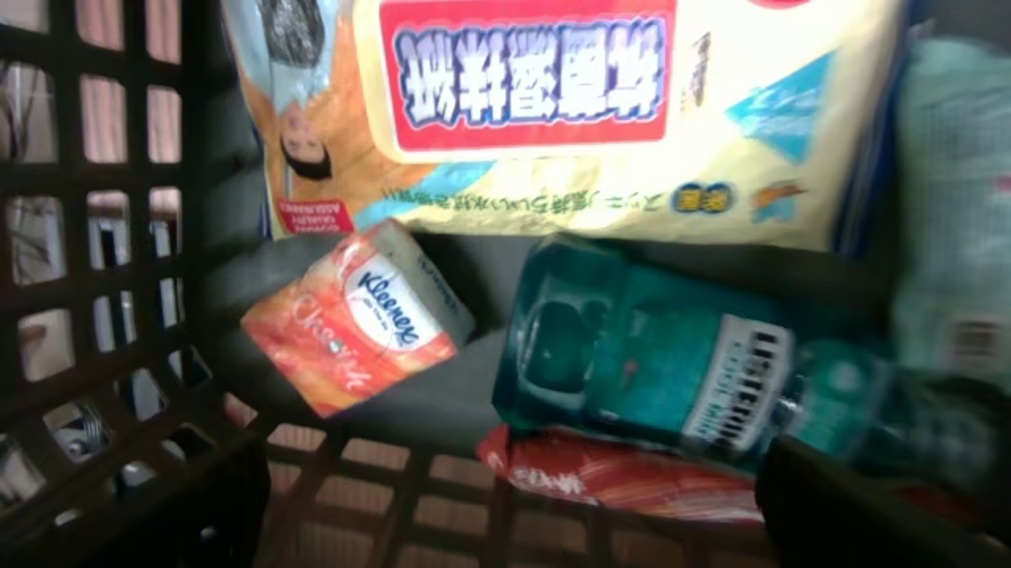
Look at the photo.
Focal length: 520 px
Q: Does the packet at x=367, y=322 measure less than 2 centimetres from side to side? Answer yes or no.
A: No
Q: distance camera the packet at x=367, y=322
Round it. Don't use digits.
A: Eighteen centimetres
